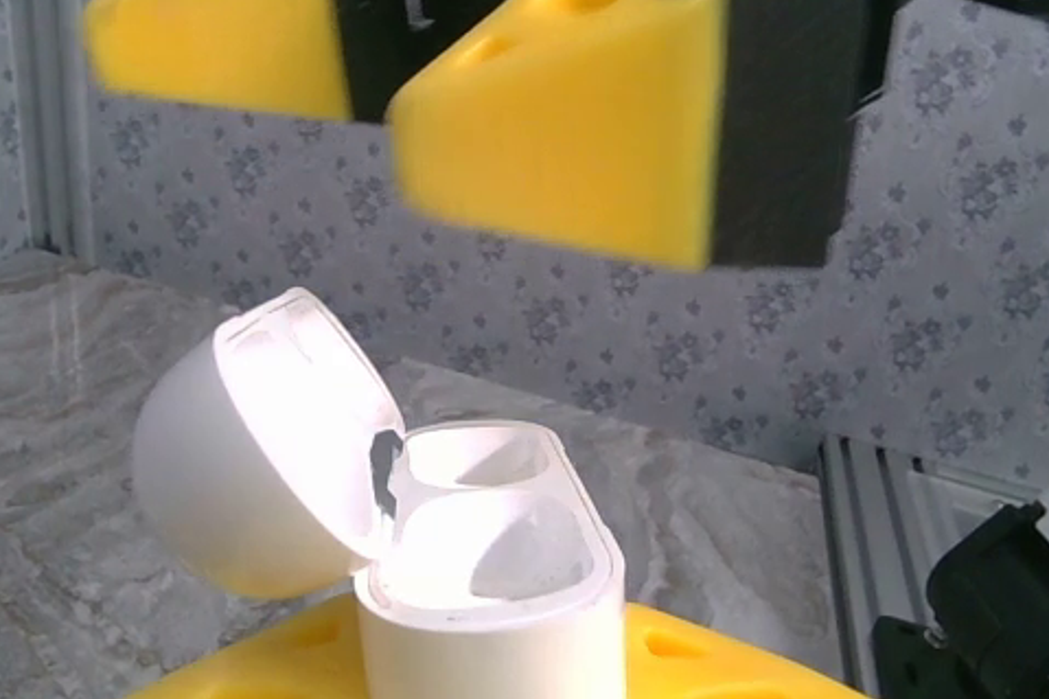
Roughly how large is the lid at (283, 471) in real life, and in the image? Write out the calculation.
Real span: about 2.0 cm
Edge pixels: (191, 351), (358, 568)
Span in pixels = sqrt((358 - 191)^2 + (568 - 351)^2) = 274 px
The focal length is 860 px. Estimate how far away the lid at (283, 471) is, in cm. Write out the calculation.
Distance from the camera = focal length * real span / span in pixels = 860 * 2.0 / 274 = 6.3 cm
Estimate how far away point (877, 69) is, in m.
0.134
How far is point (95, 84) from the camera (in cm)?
76.7
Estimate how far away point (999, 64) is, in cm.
58.0
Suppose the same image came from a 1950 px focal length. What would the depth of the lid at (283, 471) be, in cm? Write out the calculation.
Distance from the camera = focal length * real span / span in pixels = 1950 * 2.0 / 274 = 14.2 cm
